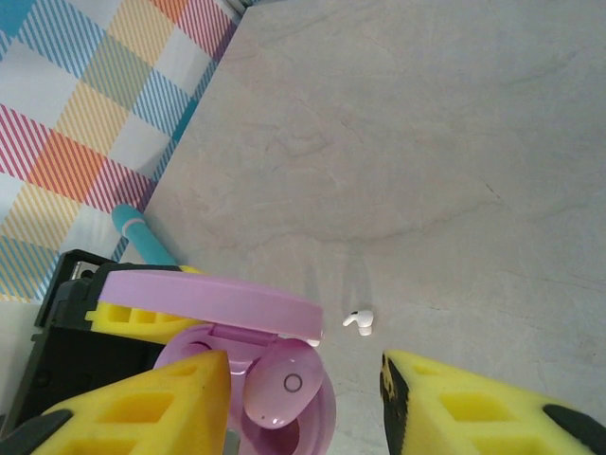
[INFO] the case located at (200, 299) left-right relation to gripper: left
[INFO] lateral correction for the white earbud located at (359, 321): right
[INFO] the pink earbud located at (285, 384) depth estimate (inches): 4
